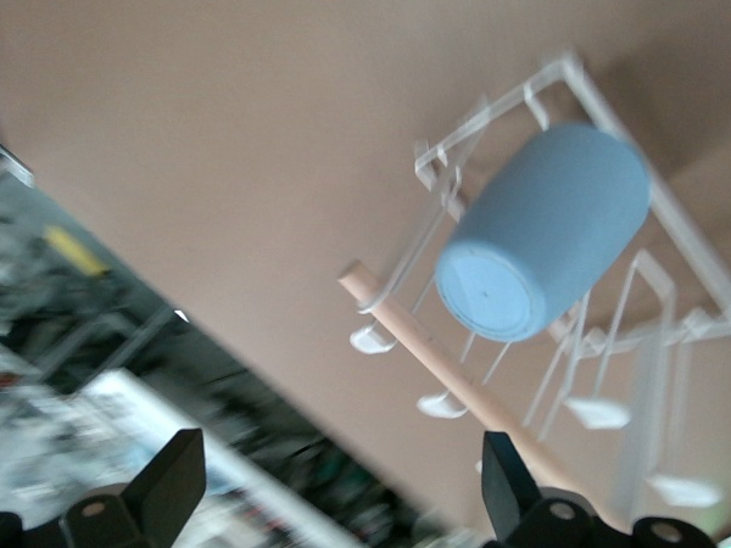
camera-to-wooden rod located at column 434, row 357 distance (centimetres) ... 22.3
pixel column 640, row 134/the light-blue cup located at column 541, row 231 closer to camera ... light-blue cup located at column 541, row 231
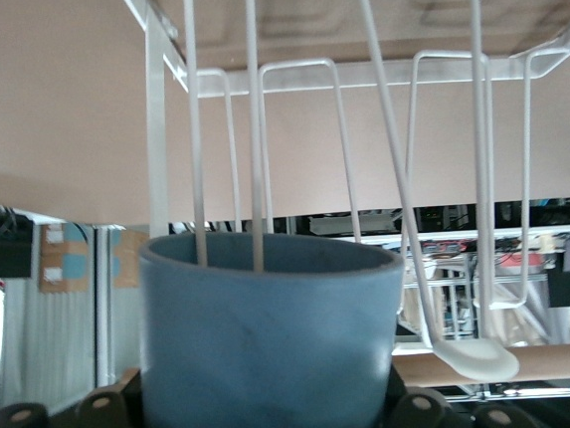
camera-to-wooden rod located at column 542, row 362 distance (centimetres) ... 20.4
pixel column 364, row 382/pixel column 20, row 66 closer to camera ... pixel column 364, row 382
